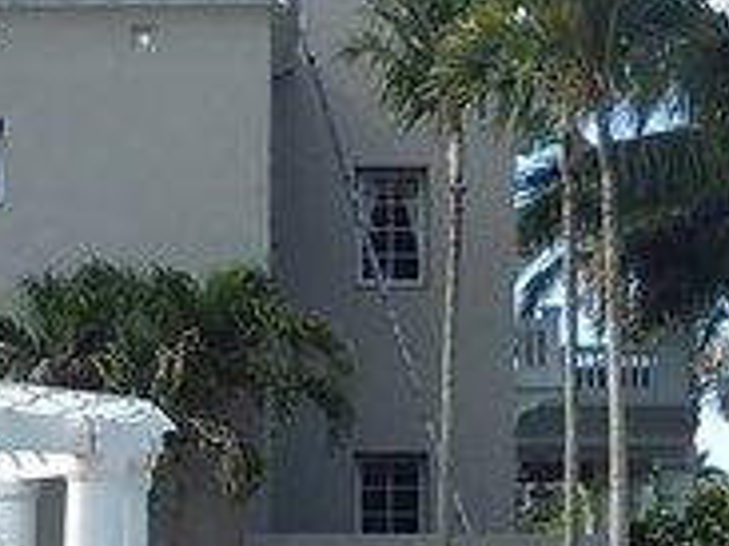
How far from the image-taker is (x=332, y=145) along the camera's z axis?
30.4 m

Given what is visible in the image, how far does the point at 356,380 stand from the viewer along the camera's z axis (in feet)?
97.2

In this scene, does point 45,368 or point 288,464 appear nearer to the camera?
point 45,368

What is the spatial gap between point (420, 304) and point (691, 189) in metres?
6.31

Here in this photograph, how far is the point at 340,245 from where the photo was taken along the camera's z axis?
3013 centimetres

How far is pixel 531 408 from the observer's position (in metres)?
43.1

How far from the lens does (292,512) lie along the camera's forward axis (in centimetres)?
2938

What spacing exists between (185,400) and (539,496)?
29945 millimetres

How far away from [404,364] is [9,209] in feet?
19.4

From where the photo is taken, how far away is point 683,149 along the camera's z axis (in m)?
35.0

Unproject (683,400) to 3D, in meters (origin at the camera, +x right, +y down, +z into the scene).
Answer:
(5.51, 2.22, 41.79)

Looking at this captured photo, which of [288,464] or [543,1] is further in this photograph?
[288,464]

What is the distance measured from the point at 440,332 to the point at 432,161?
7.33 ft

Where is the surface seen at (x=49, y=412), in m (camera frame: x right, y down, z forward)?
(-2.35, 1.04, 17.68)

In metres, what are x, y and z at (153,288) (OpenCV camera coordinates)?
(-2.22, 0.17, 24.96)

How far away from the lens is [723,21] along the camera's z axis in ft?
115

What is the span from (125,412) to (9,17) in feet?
31.0

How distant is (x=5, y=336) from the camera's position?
24.7 metres

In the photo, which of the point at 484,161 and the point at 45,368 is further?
the point at 484,161

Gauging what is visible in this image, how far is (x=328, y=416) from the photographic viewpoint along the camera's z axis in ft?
87.1

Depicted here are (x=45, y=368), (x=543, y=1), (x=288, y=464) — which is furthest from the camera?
(x=288, y=464)

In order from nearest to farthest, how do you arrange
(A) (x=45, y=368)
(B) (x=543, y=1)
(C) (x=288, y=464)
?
(B) (x=543, y=1) < (A) (x=45, y=368) < (C) (x=288, y=464)

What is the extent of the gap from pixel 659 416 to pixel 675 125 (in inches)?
322
